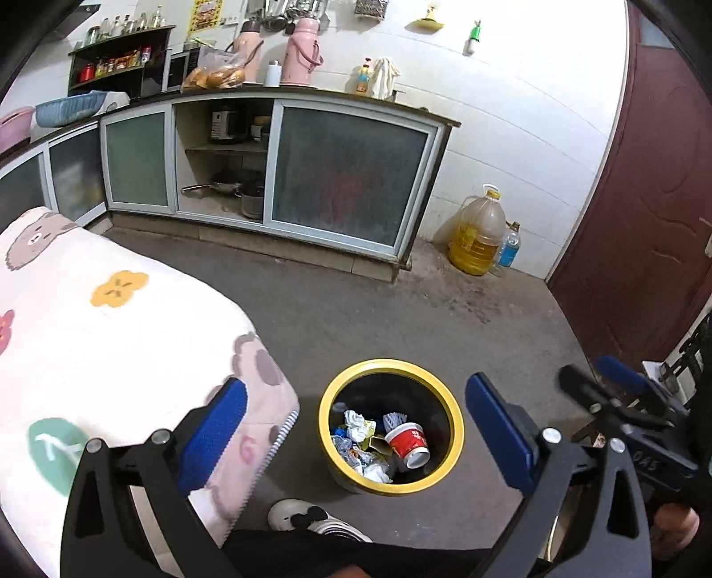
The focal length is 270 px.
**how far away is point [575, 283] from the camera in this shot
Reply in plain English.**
Looking through the camera, point [575, 283] is about 1.316 m away.

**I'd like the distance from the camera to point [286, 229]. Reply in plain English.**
The distance between the lens and point [286, 229] is 1.087 m.

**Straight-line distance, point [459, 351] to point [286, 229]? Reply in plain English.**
Point [459, 351] and point [286, 229] sit about 0.846 m from each other.

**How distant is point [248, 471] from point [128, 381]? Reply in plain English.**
The direct distance between point [128, 381] and point [248, 471] works out to 0.114 m.

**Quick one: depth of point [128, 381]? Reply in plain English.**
Point [128, 381] is at a depth of 0.137 m.

